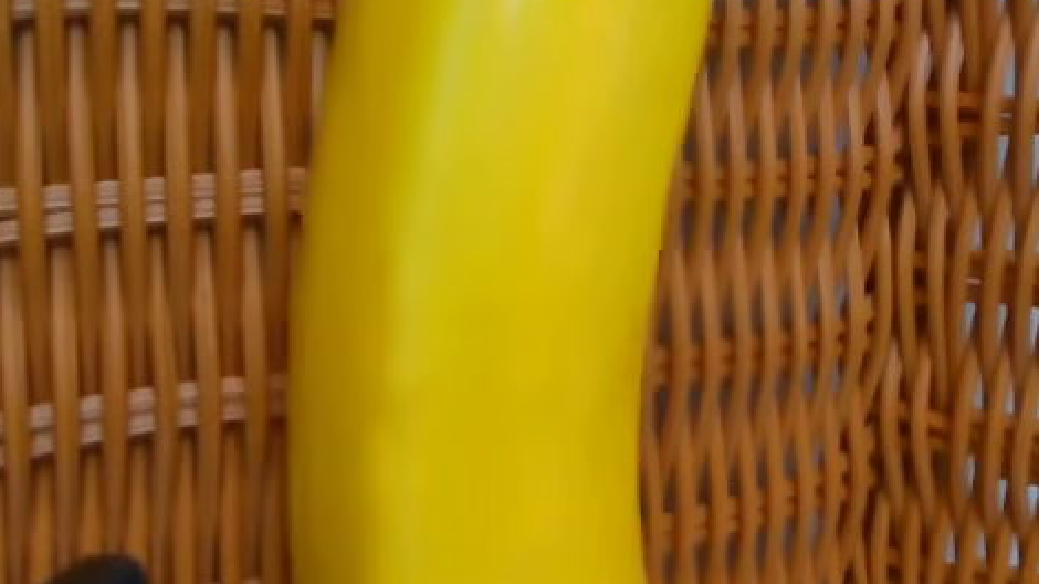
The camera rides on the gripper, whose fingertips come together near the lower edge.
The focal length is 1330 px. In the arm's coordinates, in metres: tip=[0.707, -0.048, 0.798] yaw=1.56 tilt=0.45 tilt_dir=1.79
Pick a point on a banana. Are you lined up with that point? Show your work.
Banana: pixel (491, 259)
Spot straight below the gripper: (597, 452)
Gap right in the picture ~ -0.011 m
Gap up in the picture ~ 0.023 m
Picture right, in the arm's axes = (cos(yaw), sin(yaw)) = (cos(1.56), sin(1.56)) = (0.011, 1.000)
Picture up, in the arm's axes = (-sin(yaw), cos(yaw)) = (-1.000, 0.011)
Move = gap right * picture right + gap up * picture up = -0.011 * (0.011, 1.000) + 0.023 * (-1.000, 0.011) = (-0.023, -0.011) m
Target = tip + move = (0.707, -0.048) + (-0.023, -0.011) = (0.684, -0.059) m
Distance to move = sqrt((-0.023)**2 + (-0.011)**2) = 0.025 m
Lined up (within 0.02 m)? 0.025 >= 0.02, so no
